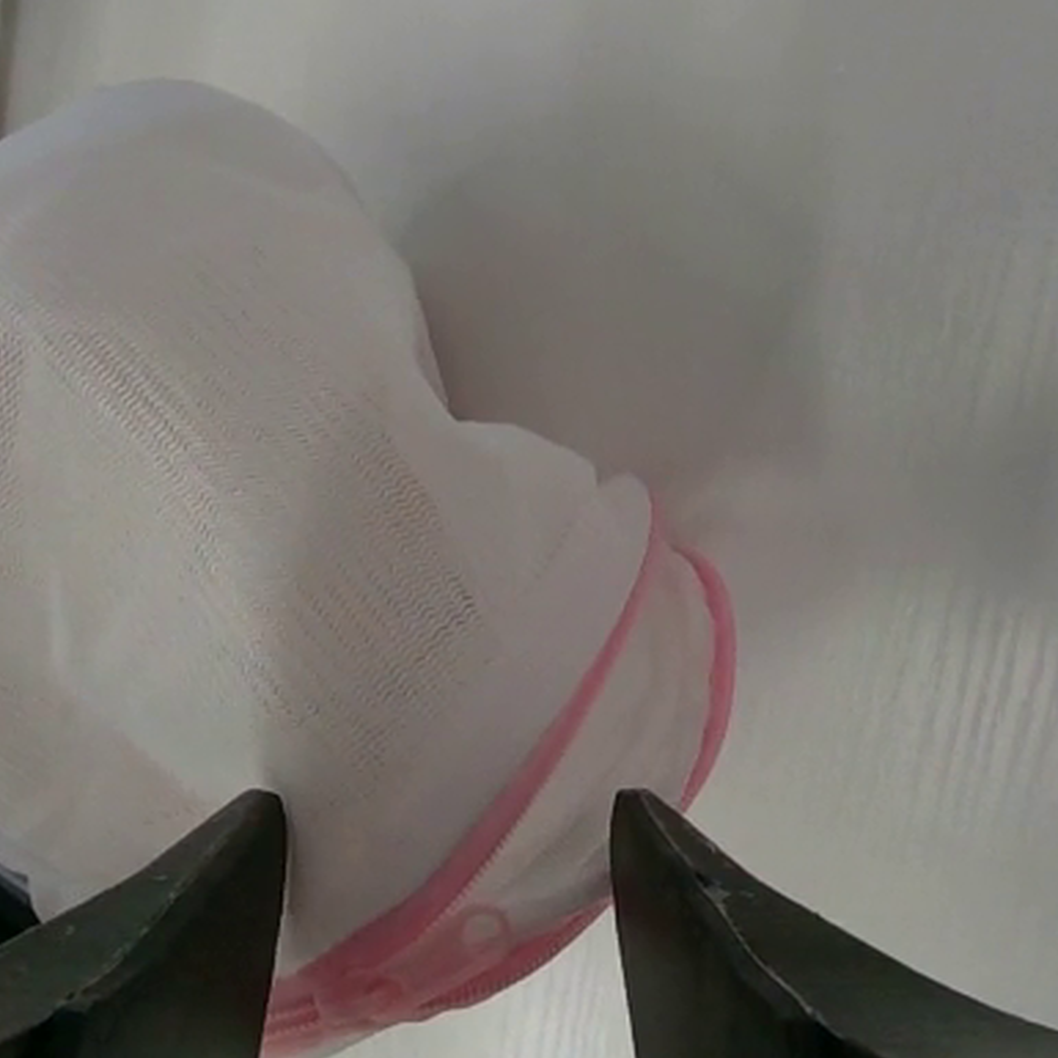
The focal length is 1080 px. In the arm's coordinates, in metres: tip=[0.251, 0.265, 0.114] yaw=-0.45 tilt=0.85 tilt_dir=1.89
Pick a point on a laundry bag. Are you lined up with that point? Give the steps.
Laundry bag: at (97, 520)
Spot straight below the gripper: (445, 806)
Gap right in the image ~ -0.048 m
Gap up in the image ~ 0.037 m
Image right, in the arm's axes = (cos(yaw), sin(yaw)) = (cos(-0.45), sin(-0.45)) = (0.900, -0.435)
Image up, in the arm's axes = (-sin(yaw), cos(yaw)) = (0.435, 0.900)
Move = gap right * image right + gap up * image up = -0.048 * (0.900, -0.435) + 0.037 * (0.435, 0.900) = (-0.027, 0.054) m
New position = tip + move = (0.251, 0.265) + (-0.027, 0.054) = (0.224, 0.319) m
Length of the move = sqrt((-0.027)**2 + 0.054**2) = 0.060 m
Lined up (within 0.02 m)? 0.060 >= 0.02, so no
